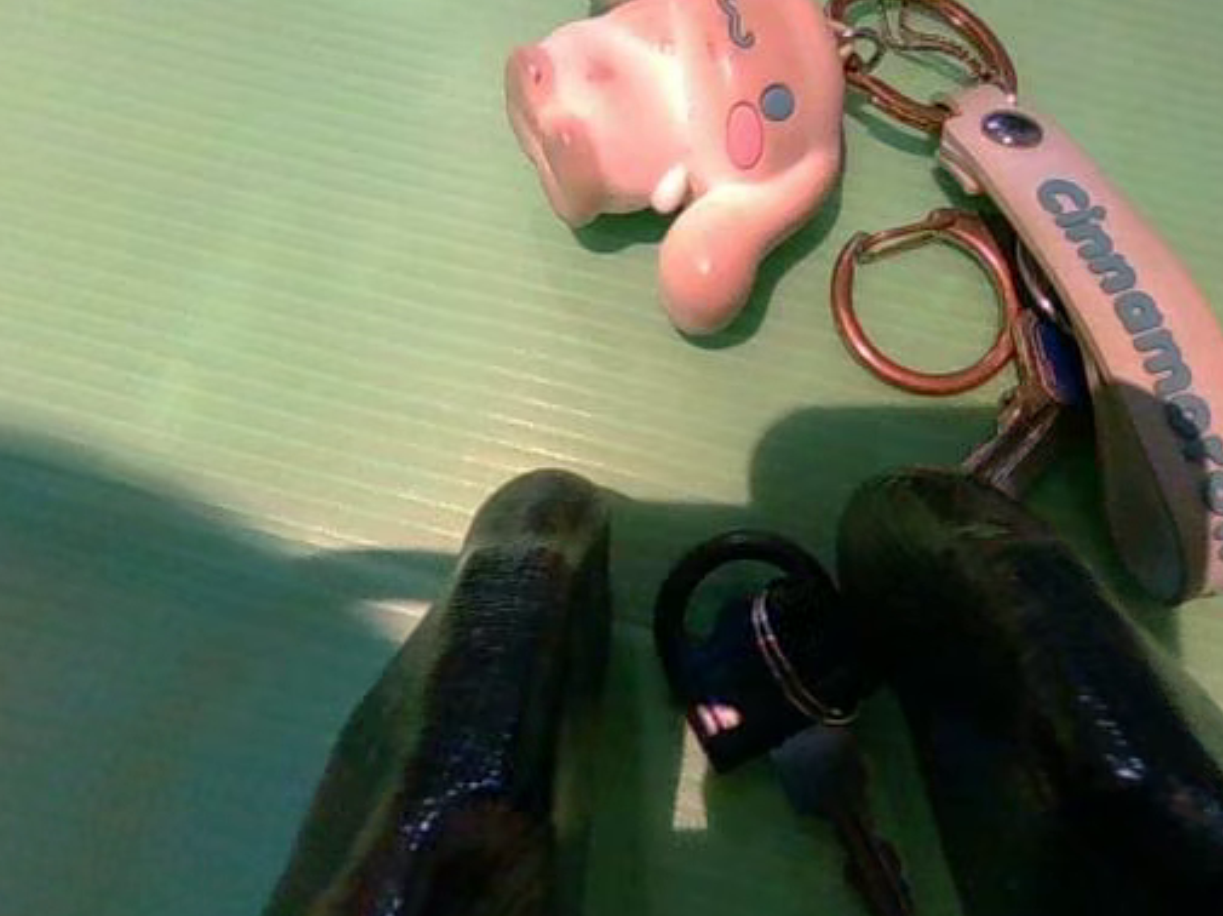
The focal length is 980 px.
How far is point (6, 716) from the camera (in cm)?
10.0
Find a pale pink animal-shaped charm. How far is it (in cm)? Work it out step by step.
Pixel: (693, 98)
Opposite edges: (565, 24), (813, 210)
Size in the image = sqrt((813 - 565)**2 + (210 - 24)**2) = 310 px
Real size ~ 3.2 cm
Distance from the camera = focal length * real size / size in the image = 980 * 3.2 / 310 = 10.1 cm
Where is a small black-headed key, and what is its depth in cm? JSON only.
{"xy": [822, 771], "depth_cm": 9.3}
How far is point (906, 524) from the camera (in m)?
0.094
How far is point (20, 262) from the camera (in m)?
0.114
